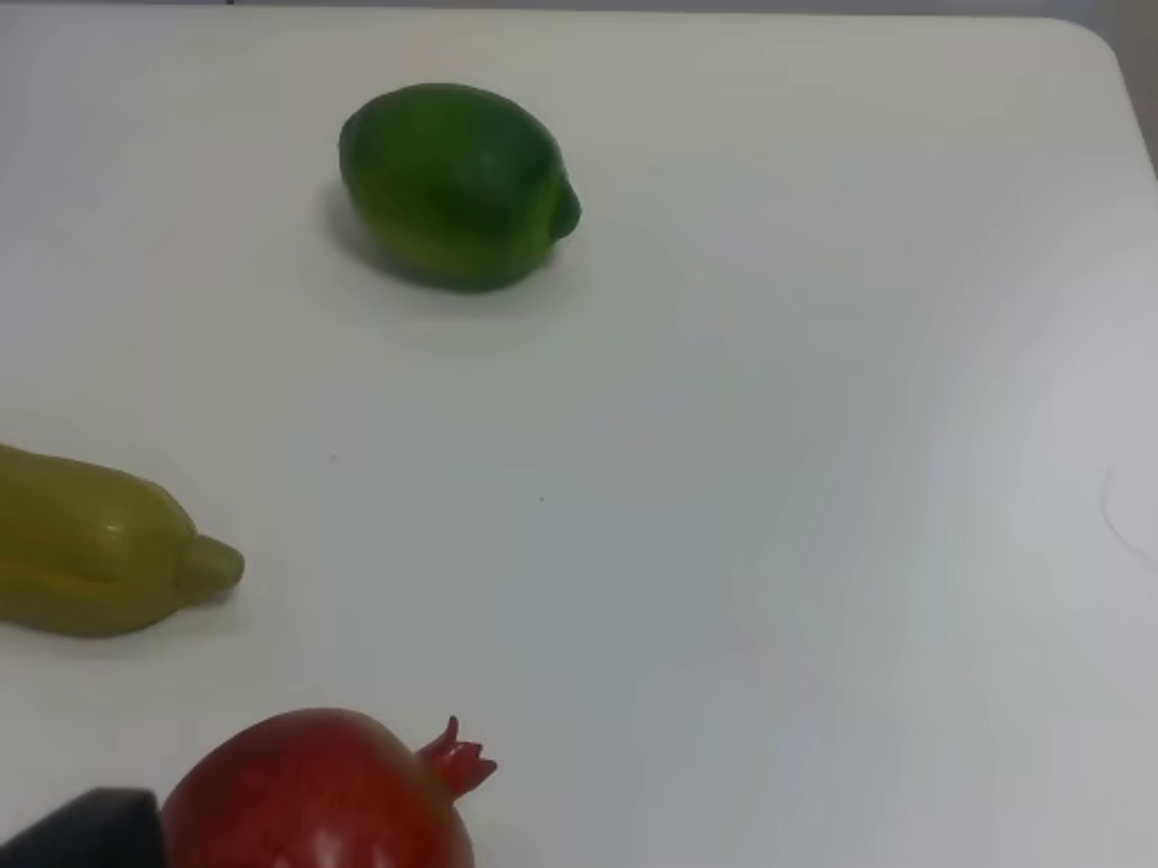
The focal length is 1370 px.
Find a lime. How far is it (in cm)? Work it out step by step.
Location: (457, 187)
Opposite edges: (421, 83), (495, 288)
Apparent size = √((495 − 421)² + (288 − 83)²) = 218 px
Actual size ≈ 7.9 cm
Depth = focal length × actual size / apparent size = 1370 × 7.9 / 218 = 49.6 cm
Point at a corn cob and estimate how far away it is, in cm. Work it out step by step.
Location: (93, 540)
Opposite edges: (94, 638), (129, 475)
Apparent size = √((129 − 94)² + (638 − 475)²) = 167 px
Actual size ≈ 5.2 cm
Depth = focal length × actual size / apparent size = 1370 × 5.2 / 167 = 42.7 cm
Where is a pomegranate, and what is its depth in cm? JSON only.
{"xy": [315, 866], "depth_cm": 30.7}
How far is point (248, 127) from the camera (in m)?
0.617
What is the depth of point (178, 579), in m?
0.428
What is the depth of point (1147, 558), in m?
0.472
